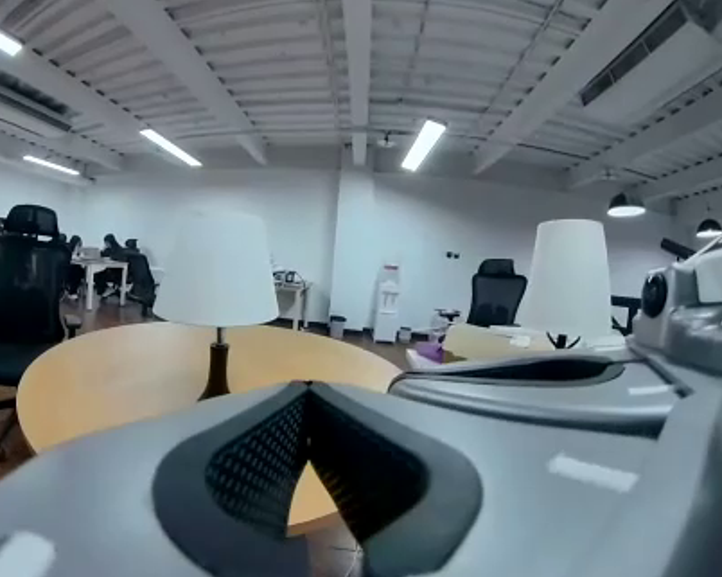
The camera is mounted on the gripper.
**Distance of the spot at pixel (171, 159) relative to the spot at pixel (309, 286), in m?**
3.51 m

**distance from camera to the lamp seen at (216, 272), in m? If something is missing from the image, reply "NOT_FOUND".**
0.35 m

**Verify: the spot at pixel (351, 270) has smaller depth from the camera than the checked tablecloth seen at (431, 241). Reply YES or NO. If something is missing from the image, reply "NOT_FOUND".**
NOT_FOUND

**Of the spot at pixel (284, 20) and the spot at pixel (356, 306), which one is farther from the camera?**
the spot at pixel (356, 306)

